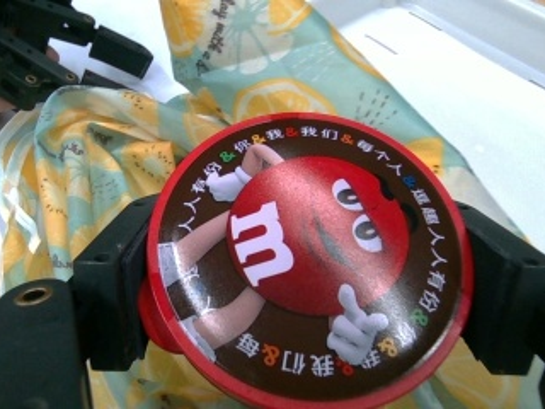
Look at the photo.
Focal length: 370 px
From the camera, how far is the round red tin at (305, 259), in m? About 0.075 m.
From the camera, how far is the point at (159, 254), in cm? The depth is 7.4 cm.
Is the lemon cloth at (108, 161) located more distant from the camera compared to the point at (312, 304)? Yes
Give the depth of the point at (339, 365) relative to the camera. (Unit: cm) Looks like 6.7 cm.
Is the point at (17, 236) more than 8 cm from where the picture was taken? Yes
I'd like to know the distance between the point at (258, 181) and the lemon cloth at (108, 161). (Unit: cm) Estimated: 13.3 cm.
